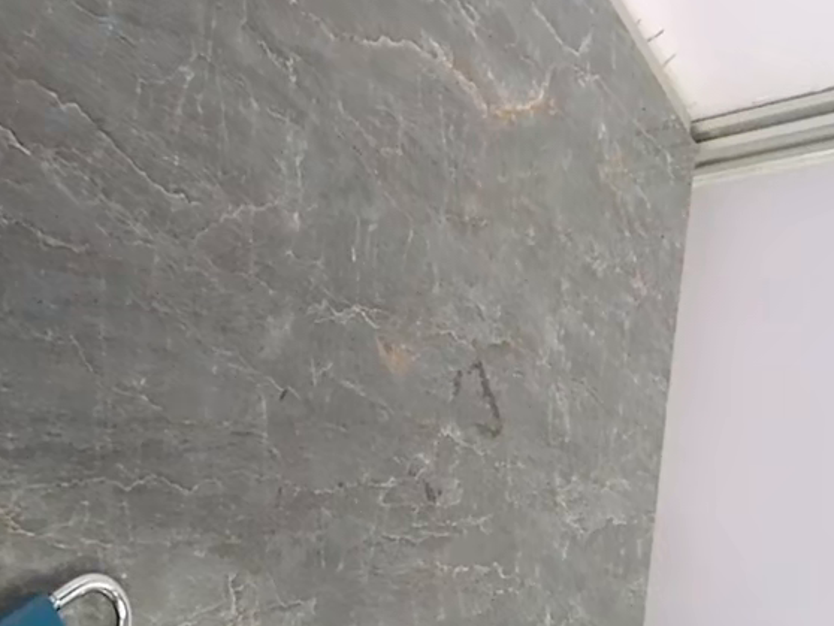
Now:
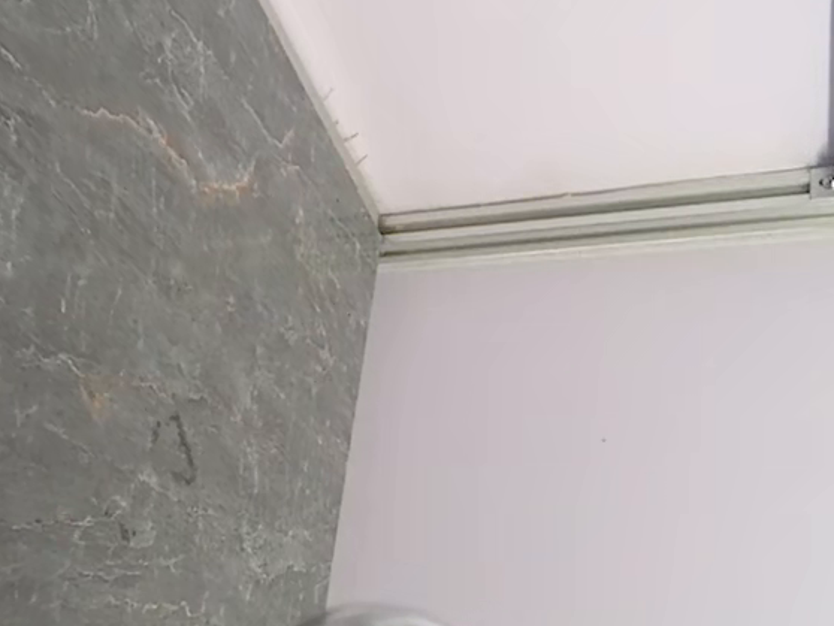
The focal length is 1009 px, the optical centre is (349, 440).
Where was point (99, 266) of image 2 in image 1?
[388, 208]
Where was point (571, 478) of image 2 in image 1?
out of view
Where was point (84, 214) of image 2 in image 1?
[370, 153]
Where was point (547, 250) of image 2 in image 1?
out of view
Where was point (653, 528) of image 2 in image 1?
out of view
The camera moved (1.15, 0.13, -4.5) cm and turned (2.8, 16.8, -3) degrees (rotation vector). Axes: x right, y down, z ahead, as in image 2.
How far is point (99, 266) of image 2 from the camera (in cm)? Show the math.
Match in image 1: (388, 208)
Lens distortion: small, but non-square pixels can throw off triangulation
Depth by eye: about 49.9 cm
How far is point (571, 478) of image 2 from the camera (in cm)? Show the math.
Match in image 1: out of view, so can't triangulate
Depth by eye: about 78.4 cm
